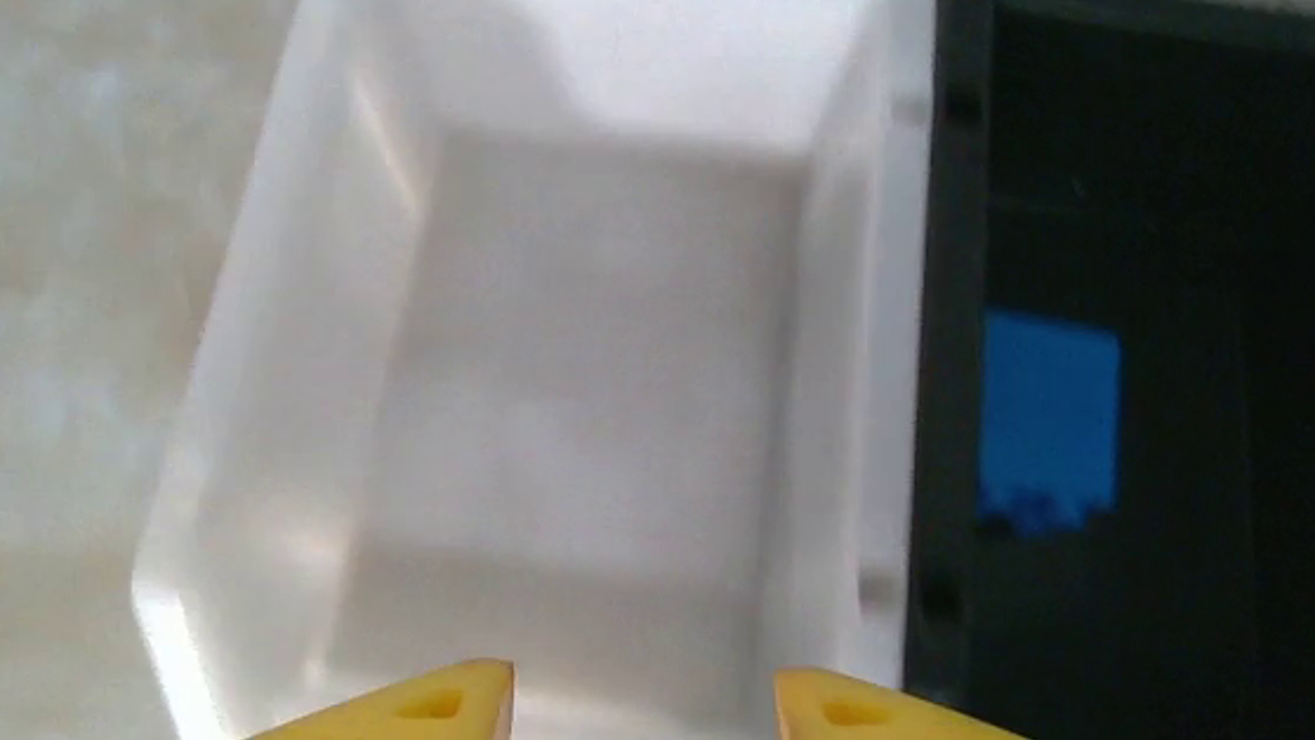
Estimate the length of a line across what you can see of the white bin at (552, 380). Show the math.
True size ≈ 12.0 cm
Opposite edges: (213, 310), (912, 371)
Size in the image = √((912 - 213)² + (371 - 310)²) = 702 px
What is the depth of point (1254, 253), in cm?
24.0
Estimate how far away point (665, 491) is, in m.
0.229
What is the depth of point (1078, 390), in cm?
20.4
